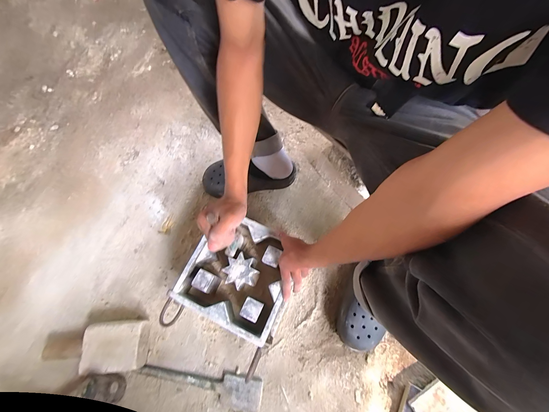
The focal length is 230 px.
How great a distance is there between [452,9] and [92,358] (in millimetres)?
839

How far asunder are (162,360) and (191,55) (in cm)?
69.2

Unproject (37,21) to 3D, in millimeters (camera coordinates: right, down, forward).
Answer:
(-1070, -833, 1039)

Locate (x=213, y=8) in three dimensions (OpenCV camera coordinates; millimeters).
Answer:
(-100, -321, 376)

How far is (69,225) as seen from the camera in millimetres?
689

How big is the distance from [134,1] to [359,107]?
50.95 inches

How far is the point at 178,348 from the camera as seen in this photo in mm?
585

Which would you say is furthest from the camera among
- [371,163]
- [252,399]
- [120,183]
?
[120,183]

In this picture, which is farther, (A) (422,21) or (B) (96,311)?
(B) (96,311)

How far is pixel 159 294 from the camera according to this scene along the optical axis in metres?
0.62

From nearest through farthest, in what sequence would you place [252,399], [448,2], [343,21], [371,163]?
[448,2] < [343,21] < [371,163] < [252,399]

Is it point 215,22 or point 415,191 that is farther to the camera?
point 215,22

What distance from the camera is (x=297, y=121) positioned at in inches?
30.26

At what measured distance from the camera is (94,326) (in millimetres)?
566

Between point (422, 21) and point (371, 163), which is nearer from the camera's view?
point (422, 21)

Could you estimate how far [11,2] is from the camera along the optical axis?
1095 mm

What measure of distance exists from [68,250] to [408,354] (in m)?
0.95

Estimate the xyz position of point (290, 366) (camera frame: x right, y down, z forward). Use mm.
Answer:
(40, 389, 561)

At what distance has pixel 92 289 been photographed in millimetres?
633

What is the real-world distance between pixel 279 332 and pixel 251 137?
479 millimetres

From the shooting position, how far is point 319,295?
609mm

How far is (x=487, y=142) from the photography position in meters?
0.15

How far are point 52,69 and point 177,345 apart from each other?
46.65 inches
